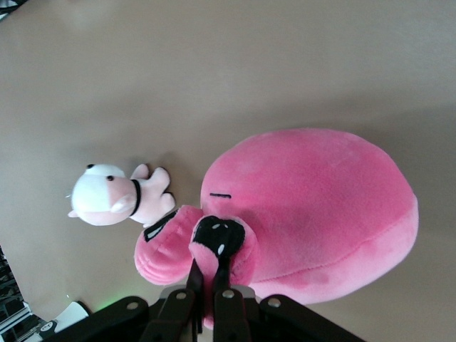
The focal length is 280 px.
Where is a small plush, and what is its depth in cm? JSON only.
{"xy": [107, 197], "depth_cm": 46.3}
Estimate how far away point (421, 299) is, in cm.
38.6
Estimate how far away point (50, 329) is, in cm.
93.7
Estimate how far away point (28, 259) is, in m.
1.23
